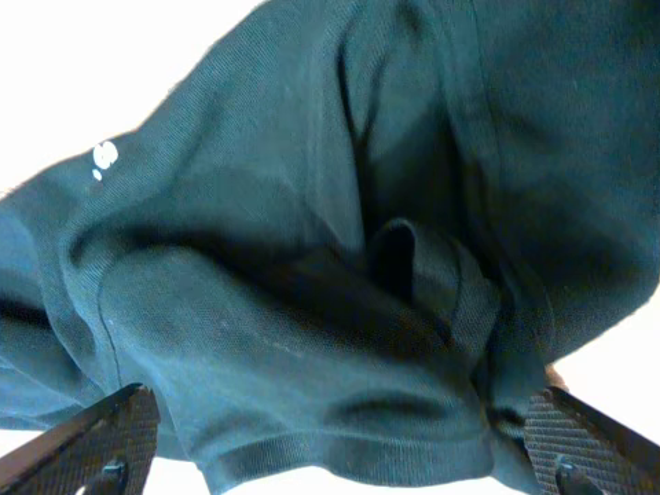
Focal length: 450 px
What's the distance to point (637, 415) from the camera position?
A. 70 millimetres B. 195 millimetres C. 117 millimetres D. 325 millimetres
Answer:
B
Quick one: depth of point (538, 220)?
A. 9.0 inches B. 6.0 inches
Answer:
B
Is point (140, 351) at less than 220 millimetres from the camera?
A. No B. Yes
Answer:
B
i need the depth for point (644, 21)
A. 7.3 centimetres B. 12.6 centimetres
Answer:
B
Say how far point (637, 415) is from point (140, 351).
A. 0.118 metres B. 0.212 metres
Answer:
B
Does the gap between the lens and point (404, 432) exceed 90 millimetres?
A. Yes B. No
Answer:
A
